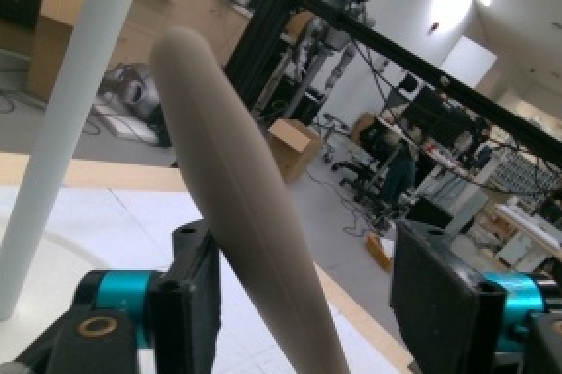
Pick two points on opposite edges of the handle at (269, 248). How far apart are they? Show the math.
Physical size ≈ 1.6 cm
Edges: (233, 267), (302, 233)
Size in the image = √((302 − 233)² + (267 − 233)²) = 77 px
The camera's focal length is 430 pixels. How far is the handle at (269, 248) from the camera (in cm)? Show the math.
Depth = focal length × physical size / size in the image = 430 × 1.6 / 77 = 8.9 cm
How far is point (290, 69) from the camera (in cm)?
359.0
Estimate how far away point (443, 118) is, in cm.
358.1
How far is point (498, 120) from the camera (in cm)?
96.6
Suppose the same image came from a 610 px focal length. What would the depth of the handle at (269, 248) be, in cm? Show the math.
Depth = focal length × physical size / size in the image = 610 × 1.6 / 77 = 12.7 cm
